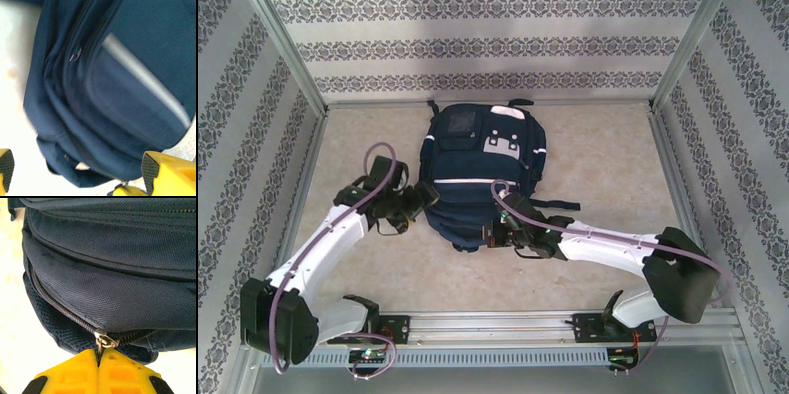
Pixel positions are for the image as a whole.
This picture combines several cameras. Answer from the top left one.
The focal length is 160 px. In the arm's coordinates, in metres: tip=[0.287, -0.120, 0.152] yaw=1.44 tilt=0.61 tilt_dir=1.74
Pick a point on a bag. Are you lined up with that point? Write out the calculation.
Bag: at (124, 81)
Where the gripper would land if lowered vertically: (16, 99)
Offset right in the picture ≈ 0.100 m
Offset up in the picture ≈ 0.026 m
Picture right, in the arm's axes = (cos(yaw), sin(yaw)) = (cos(1.44), sin(1.44)) = (0.130, 0.991)
Picture up, in the arm's axes = (-sin(yaw), cos(yaw)) = (-0.991, 0.130)
Move = offset right × picture right + offset up × picture up = 0.100 × (0.130, 0.991) + 0.026 × (-0.991, 0.130) = (-0.013, 0.102) m
New position = tip + move = (0.287, -0.120) + (-0.013, 0.102) = (0.274, -0.018) m
Length of the move = √((-0.013)² + 0.102²) = 0.103 m
Lined up (within 0.02 m)? 0.103 ≥ 0.02, so no
